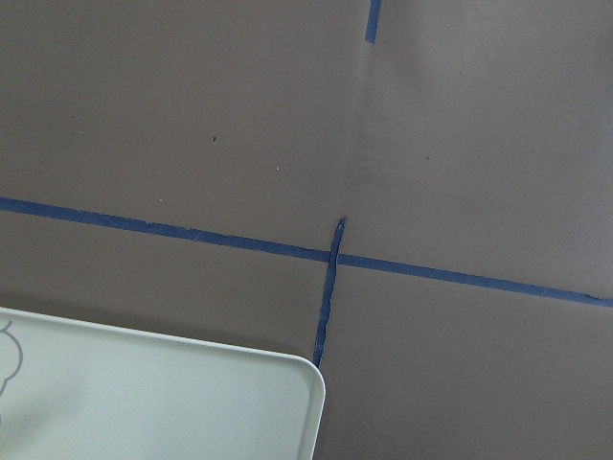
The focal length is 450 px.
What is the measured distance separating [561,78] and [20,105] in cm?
51.9

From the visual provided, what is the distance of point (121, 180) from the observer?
373 mm

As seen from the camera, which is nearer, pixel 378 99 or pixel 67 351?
pixel 67 351

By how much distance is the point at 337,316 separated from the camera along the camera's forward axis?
1.367 feet

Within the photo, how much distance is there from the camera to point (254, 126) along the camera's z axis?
15.68 inches

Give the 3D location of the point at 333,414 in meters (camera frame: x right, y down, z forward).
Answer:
(0.025, 0.170, 0.416)

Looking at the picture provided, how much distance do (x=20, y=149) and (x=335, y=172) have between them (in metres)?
0.264

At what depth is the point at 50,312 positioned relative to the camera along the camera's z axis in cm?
36.0

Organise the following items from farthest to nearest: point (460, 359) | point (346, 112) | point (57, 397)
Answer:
point (460, 359) > point (346, 112) > point (57, 397)

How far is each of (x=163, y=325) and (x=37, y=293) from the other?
102mm

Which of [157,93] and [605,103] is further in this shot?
[605,103]

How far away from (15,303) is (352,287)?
28.4 cm

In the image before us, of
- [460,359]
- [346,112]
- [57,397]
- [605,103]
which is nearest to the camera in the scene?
[57,397]

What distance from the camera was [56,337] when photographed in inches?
14.17

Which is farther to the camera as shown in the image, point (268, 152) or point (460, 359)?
point (460, 359)

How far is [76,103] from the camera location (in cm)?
36.5

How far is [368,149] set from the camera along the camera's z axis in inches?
16.66

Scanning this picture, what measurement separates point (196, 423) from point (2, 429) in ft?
0.495

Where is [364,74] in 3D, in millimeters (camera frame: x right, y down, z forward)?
(54, -150, 422)

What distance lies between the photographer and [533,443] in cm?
46.6

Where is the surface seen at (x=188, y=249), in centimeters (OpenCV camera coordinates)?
(-10.3, 1.5, 38.6)

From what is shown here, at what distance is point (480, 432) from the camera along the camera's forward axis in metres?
0.452

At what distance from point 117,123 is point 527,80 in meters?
0.404
